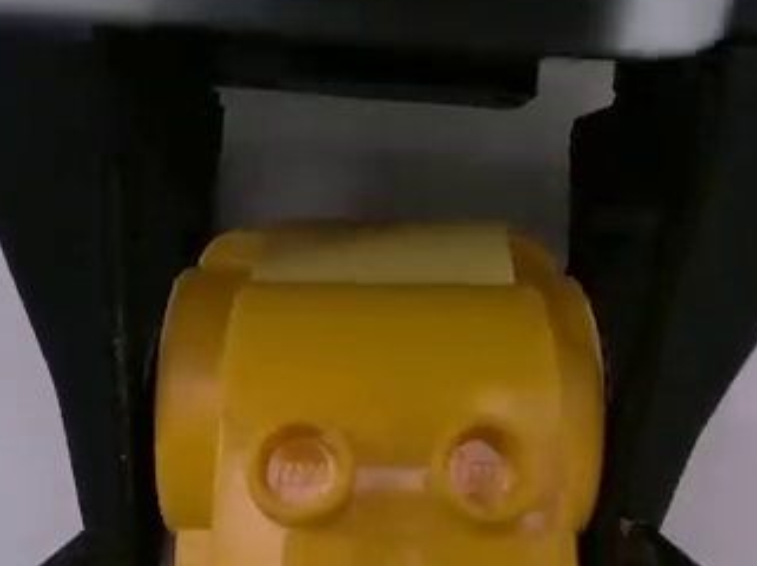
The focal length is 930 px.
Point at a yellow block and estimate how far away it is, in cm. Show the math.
Location: (380, 395)
Endpoints: (163, 509), (590, 509)
Size in the image = 590 - 163 = 427 px
Real size ≈ 4.5 cm
Depth = focal length * real size / size in the image = 930 * 4.5 / 427 = 9.8 cm
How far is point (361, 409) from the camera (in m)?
0.089
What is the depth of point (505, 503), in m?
0.087
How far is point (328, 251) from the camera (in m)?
0.107
